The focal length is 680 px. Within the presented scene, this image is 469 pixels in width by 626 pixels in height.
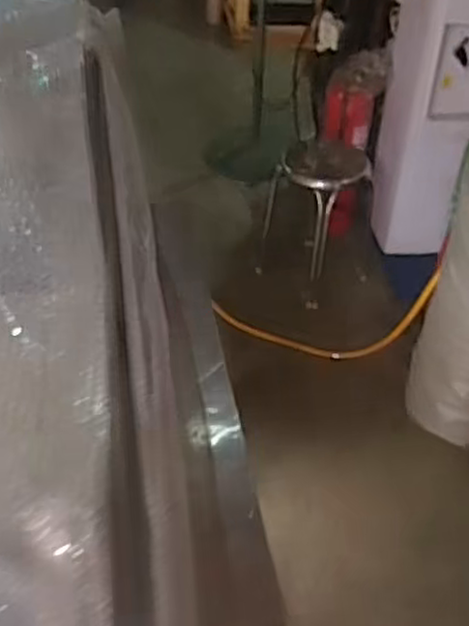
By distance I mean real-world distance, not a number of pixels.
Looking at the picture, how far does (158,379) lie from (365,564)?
1.189 m

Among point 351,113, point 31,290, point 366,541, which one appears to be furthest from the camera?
point 351,113

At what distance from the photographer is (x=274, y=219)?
2.737 m

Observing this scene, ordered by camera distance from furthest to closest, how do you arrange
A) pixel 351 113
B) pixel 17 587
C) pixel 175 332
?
pixel 351 113
pixel 175 332
pixel 17 587

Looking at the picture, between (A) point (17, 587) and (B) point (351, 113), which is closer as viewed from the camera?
(A) point (17, 587)

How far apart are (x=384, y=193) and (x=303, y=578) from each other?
1660mm

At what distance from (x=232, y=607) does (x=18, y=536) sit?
0.398 meters

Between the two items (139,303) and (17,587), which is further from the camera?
(139,303)

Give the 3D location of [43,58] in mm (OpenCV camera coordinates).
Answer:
(-324, -419, 1292)

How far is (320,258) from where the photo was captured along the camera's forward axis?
2.657m

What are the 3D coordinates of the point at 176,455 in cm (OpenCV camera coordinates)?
(-6.2, 15.3, 71.2)

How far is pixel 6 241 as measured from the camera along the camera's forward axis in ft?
2.747

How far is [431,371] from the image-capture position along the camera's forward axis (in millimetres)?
2001

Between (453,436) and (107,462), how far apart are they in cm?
163.5

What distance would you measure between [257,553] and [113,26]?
3.846 ft

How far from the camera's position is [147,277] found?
3.071 ft

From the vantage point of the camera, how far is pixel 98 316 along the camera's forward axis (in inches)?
30.97

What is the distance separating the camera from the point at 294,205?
8.849 ft

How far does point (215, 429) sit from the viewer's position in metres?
1.058

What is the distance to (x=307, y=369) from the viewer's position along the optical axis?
2.459 m

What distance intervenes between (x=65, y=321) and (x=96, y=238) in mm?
167

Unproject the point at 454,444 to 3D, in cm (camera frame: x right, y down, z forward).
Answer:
(68.4, 40.9, 203.5)

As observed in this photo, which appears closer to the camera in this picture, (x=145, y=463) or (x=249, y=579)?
(x=145, y=463)
